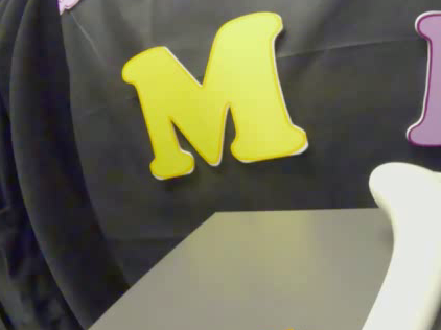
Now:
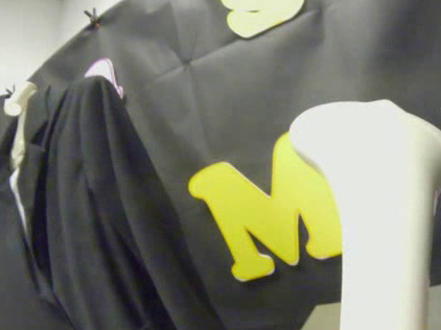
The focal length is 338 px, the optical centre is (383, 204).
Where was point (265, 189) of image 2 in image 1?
[198, 77]
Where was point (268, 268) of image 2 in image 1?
[187, 167]
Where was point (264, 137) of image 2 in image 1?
[211, 22]
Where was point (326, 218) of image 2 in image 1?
[260, 115]
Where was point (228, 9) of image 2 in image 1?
out of view
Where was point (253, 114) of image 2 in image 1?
[206, 3]
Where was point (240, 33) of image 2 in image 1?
out of view
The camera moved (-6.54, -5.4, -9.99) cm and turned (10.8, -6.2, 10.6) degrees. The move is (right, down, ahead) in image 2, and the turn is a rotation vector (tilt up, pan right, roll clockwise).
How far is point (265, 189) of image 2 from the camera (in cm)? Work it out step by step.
In image 1: (198, 77)
Lens distortion: too large to triangulate
Depth by eye: about 66.8 cm
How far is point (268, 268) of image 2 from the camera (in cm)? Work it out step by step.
In image 1: (187, 167)
Lens distortion: too large to triangulate
Depth by eye: about 69.7 cm
